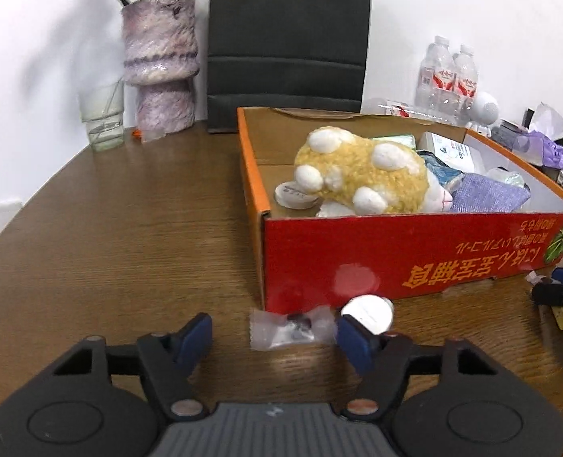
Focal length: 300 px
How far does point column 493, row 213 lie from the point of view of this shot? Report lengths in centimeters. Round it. Close to 15 centimeters.
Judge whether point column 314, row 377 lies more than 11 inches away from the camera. no
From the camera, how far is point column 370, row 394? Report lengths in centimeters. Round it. Approximately 6 centimeters.
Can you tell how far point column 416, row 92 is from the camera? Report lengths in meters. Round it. I'd say 0.58 meters.
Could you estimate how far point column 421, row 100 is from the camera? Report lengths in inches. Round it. I'd estimate 23 inches.
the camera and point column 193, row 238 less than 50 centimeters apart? yes
